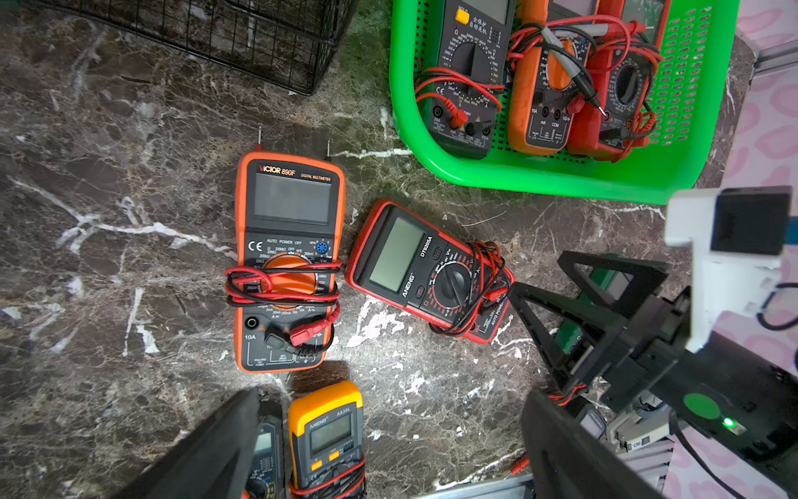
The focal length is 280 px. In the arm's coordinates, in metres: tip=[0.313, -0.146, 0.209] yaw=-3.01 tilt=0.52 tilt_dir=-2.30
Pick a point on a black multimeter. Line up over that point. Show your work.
Black multimeter: at (469, 26)
Going straight down, the gripper lands at: (319, 290)
Offset right in the image ≈ 0.140 m
Offset up in the image ≈ 0.213 m
Image right, in the arm's axes = (cos(yaw), sin(yaw)) = (cos(-3.01), sin(-3.01)) = (-0.991, -0.131)
Image up, in the arm's axes = (-sin(yaw), cos(yaw)) = (0.131, -0.991)
Move = offset right · image right + offset up · image up = 0.140 · (-0.991, -0.131) + 0.213 · (0.131, -0.991) = (-0.111, -0.229) m
Target = tip + move = (0.313, -0.146) + (-0.111, -0.229) = (0.202, -0.375) m
Distance to move = √((-0.111)² + (-0.229)²) = 0.254 m
Already lined up (within 0.02 m)? 0.254 ≥ 0.02, so no
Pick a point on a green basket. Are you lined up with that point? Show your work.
Green basket: at (661, 169)
Going straight down, the gripper lands at: (319, 290)
Offset right in the image ≈ 0.379 m
Offset up in the image ≈ 0.101 m
Image right, in the arm's axes = (cos(yaw), sin(yaw)) = (cos(-3.01), sin(-3.01)) = (-0.991, -0.131)
Image up, in the arm's axes = (-sin(yaw), cos(yaw)) = (0.131, -0.991)
Move = offset right · image right + offset up · image up = 0.379 · (-0.991, -0.131) + 0.101 · (0.131, -0.991) = (-0.362, -0.150) m
Target = tip + move = (0.313, -0.146) + (-0.362, -0.150) = (-0.049, -0.296) m
Distance to move = √((-0.362)² + (-0.150)²) = 0.392 m
Lined up (within 0.02 m)? 0.392 ≥ 0.02, so no
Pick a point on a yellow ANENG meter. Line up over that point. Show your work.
Yellow ANENG meter: at (325, 416)
Going straight down, the gripper lands at: (319, 290)
Offset right in the image ≈ 0.002 m
Offset up in the image ≈ -0.115 m
Image right, in the arm's axes = (cos(yaw), sin(yaw)) = (cos(-3.01), sin(-3.01)) = (-0.991, -0.131)
Image up, in the arm's axes = (-sin(yaw), cos(yaw)) = (0.131, -0.991)
Move = offset right · image right + offset up · image up = 0.002 · (-0.991, -0.131) + (-0.115) · (0.131, -0.991) = (-0.017, 0.114) m
Target = tip + move = (0.313, -0.146) + (-0.017, 0.114) = (0.296, -0.032) m
Distance to move = √((-0.017)² + 0.114²) = 0.115 m
Already lined up (within 0.02 m)? 0.115 ≥ 0.02, so no
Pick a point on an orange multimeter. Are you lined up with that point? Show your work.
Orange multimeter: at (281, 288)
Going straight down, the gripper lands at: (319, 290)
Offset right in the image ≈ -0.030 m
Offset up in the image ≈ 0.005 m
Image right, in the arm's axes = (cos(yaw), sin(yaw)) = (cos(-3.01), sin(-3.01)) = (-0.991, -0.131)
Image up, in the arm's axes = (-sin(yaw), cos(yaw)) = (0.131, -0.991)
Move = offset right · image right + offset up · image up = -0.030 · (-0.991, -0.131) + 0.005 · (0.131, -0.991) = (0.030, -0.001) m
Target = tip + move = (0.313, -0.146) + (0.030, -0.001) = (0.343, -0.147) m
Distance to move = √(0.030² + (-0.001)²) = 0.030 m
Lined up (within 0.02 m)? 0.030 ≥ 0.02, so no
